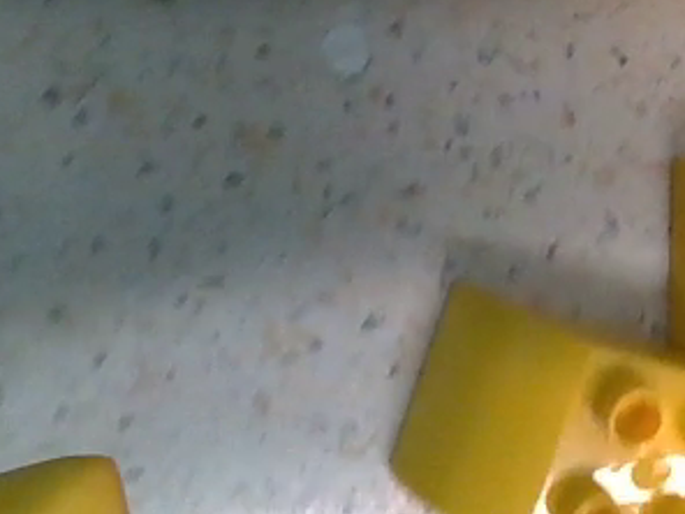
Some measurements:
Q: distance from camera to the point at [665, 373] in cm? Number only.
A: 12.7
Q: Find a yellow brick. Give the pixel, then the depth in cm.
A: [593, 436], 12.6 cm
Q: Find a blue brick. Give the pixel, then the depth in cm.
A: not in frame
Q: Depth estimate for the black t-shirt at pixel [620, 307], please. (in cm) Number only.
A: not visible
